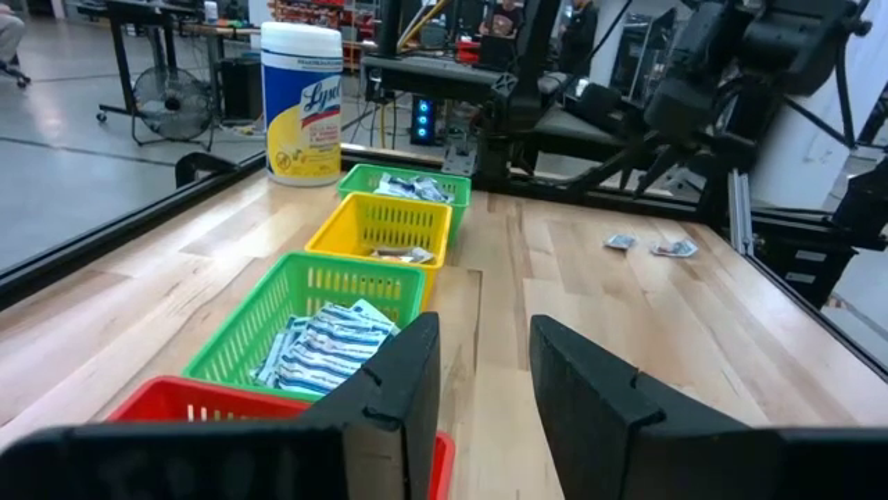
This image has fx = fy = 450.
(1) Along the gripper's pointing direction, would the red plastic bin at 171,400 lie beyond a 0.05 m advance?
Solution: yes
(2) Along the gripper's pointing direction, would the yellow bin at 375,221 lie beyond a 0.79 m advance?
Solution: no
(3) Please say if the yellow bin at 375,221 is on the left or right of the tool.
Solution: left
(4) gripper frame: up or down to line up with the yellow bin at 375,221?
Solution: down
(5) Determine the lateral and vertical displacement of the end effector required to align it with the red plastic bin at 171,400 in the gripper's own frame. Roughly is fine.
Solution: 0.15 m left; 0.09 m down
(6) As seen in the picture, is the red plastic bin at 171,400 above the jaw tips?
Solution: no
